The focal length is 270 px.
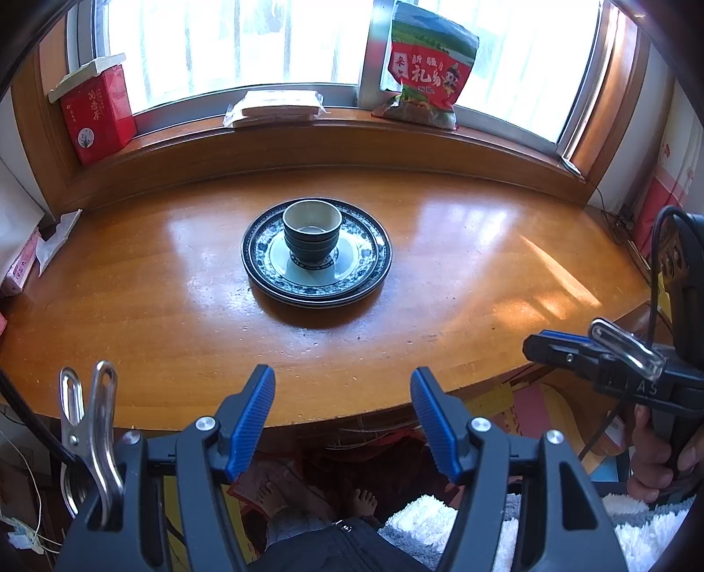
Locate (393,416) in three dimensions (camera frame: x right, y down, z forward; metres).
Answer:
(0.055, 0.126, 0.267)

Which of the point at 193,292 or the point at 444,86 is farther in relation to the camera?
the point at 444,86

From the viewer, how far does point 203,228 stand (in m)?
0.349

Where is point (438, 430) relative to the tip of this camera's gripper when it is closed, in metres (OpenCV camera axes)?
(0.033, 0.010, -0.050)

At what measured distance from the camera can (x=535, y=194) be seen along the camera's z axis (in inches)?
22.22

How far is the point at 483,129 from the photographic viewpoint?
524 mm

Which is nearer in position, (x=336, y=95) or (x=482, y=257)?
(x=482, y=257)

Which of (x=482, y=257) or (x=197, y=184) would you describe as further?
(x=197, y=184)

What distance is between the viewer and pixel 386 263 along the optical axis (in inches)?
12.09

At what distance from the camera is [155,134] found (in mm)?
367

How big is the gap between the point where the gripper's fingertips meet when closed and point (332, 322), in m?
0.154

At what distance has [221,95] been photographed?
40.1 cm

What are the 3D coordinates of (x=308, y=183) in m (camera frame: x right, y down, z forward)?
(-0.058, -0.196, 0.431)

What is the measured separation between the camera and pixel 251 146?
1.313 feet

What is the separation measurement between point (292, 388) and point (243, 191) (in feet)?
1.089

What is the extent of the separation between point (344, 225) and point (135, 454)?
12.80 inches

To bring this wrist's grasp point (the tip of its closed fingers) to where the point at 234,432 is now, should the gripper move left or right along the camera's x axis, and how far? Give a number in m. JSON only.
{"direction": "left", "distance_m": 0.034}

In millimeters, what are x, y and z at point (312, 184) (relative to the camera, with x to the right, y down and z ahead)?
(-51, -195, 430)

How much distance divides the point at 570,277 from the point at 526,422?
1.033 m

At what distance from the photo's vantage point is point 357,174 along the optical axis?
1.519 feet

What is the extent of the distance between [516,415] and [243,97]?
1.580 m

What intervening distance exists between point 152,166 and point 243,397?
1.640 ft

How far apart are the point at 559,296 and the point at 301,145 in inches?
20.57

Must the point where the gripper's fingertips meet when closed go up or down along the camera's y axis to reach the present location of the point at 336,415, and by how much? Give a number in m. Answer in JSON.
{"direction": "down", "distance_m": 0.071}

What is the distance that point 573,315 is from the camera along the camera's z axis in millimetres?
330

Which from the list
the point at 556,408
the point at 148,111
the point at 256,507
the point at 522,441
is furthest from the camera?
the point at 556,408

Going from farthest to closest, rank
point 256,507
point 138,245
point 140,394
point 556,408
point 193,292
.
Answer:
point 556,408 > point 256,507 > point 138,245 > point 193,292 > point 140,394
